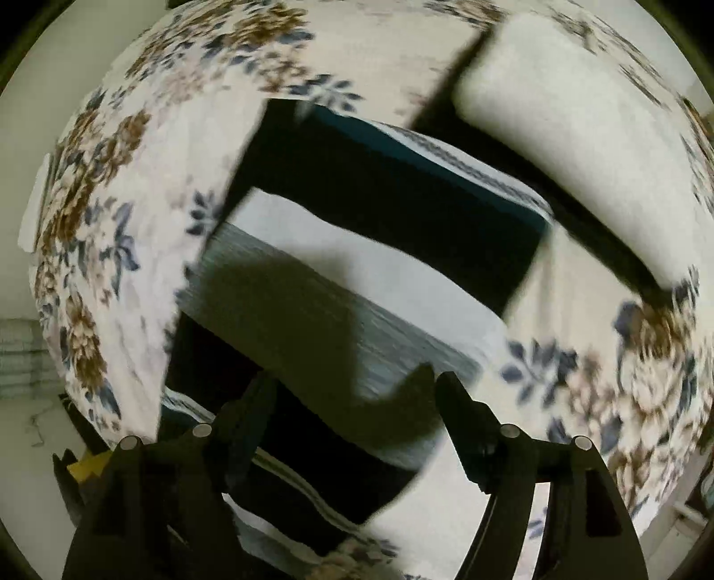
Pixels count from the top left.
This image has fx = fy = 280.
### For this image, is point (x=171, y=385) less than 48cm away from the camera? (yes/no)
yes

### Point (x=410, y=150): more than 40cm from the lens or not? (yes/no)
no

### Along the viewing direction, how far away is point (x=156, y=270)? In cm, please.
I'd say 23.6cm.

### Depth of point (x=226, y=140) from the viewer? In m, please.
It's about 0.243m away.

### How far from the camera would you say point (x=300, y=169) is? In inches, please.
I'd say 7.3in.

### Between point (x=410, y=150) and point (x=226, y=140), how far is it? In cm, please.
Looks like 20.7cm.

